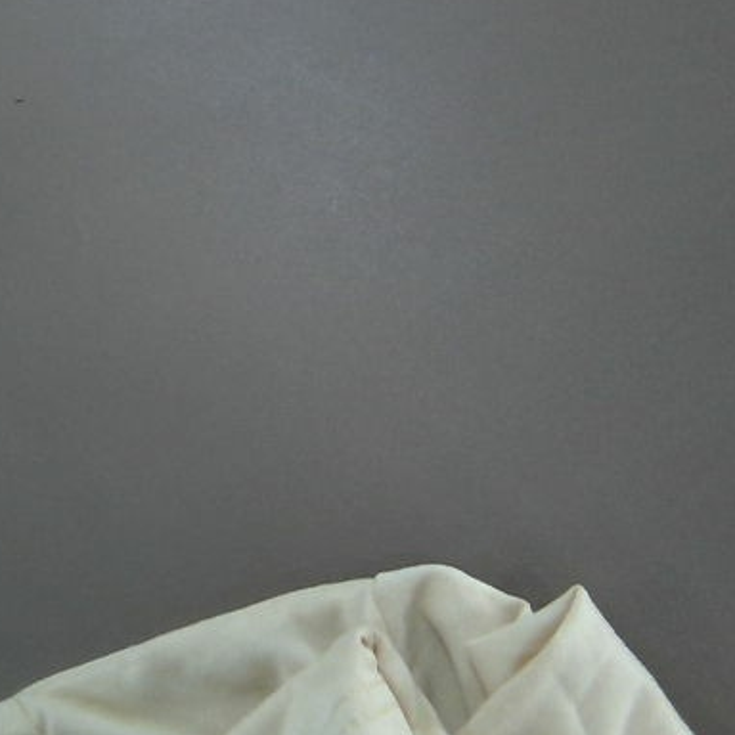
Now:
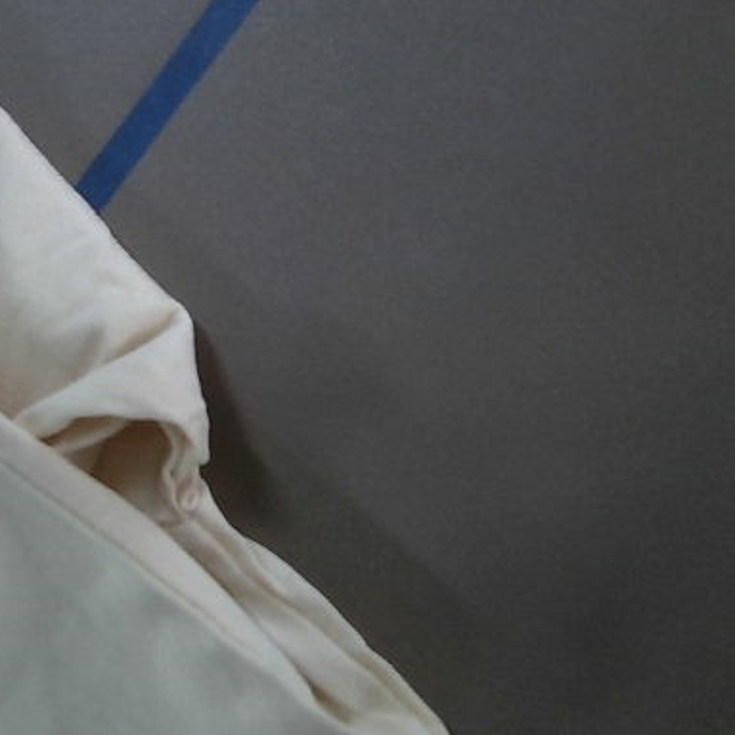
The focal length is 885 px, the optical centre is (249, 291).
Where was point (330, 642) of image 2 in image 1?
out of view
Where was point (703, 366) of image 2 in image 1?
out of view
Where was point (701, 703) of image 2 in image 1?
out of view
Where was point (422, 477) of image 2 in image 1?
out of view
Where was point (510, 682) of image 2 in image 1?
out of view
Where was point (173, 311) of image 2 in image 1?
out of view
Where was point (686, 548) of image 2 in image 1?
out of view
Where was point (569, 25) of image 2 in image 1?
out of view
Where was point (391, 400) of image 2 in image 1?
out of view
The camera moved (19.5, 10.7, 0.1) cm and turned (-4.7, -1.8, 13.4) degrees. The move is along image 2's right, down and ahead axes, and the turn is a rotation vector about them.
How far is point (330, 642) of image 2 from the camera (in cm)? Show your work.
Match in image 1: out of view, so can't triangulate
Depth by eye: about 17.2 cm
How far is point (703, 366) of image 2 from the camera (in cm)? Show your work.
Match in image 1: out of view, so can't triangulate
Depth by eye: about 16.1 cm
